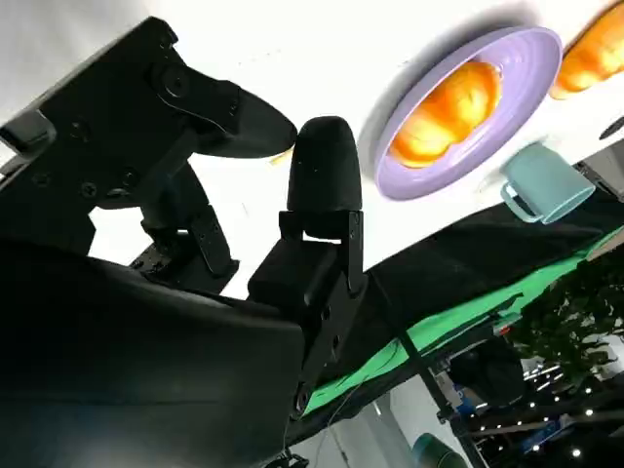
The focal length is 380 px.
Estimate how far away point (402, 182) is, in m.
0.402
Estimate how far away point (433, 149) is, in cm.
33.1
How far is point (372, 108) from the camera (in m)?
0.304
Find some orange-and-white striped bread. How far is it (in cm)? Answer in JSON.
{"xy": [448, 111], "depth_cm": 30.3}
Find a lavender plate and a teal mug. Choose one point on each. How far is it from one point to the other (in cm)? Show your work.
Lavender plate: at (531, 60), depth ~ 34.4 cm
Teal mug: at (546, 186), depth ~ 50.5 cm
Gap across the image ~ 14.6 cm
Depth gap = 50.5 - 34.4 = 16.1 cm
Straight-line distance = sqrt(gap across the image**2 + depth gap**2) = sqrt(14.6**2 + 16.1**2) = 21.7 cm
